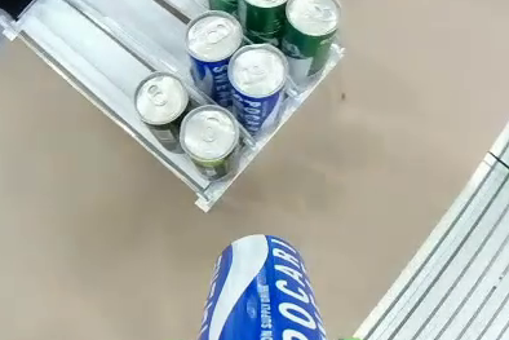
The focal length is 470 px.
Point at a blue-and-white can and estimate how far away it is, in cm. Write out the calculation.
Pixel: (259, 69)
Opposite edges: (231, 89), (283, 89)
Size in pixels = 283 - 231 = 52 px
Actual size ~ 4.5 cm
Depth = focal length * actual size / size in pixels = 470 * 4.5 / 52 = 40.7 cm
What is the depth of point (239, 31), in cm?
39.5
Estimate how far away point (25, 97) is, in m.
0.529
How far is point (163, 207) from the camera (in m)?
0.524
